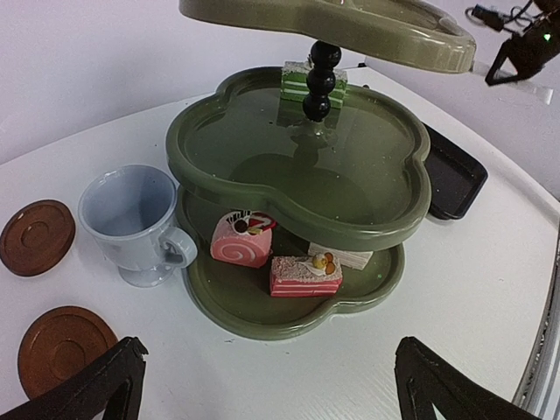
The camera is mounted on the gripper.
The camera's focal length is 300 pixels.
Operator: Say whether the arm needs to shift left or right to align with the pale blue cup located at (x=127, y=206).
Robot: left
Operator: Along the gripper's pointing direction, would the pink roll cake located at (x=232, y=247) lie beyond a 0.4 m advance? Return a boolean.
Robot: false
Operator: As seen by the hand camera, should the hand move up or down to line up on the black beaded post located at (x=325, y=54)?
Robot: up
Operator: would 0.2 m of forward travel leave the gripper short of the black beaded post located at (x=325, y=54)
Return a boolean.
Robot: false
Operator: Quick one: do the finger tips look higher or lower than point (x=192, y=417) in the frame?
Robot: higher
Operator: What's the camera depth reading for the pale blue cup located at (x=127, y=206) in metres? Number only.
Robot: 0.269
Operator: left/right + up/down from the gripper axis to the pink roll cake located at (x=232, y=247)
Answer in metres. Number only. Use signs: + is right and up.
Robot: -0.038, -0.071
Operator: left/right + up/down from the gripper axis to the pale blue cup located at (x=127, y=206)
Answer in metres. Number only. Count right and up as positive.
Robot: -0.142, -0.029
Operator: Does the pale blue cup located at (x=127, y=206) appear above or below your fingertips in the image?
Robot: above
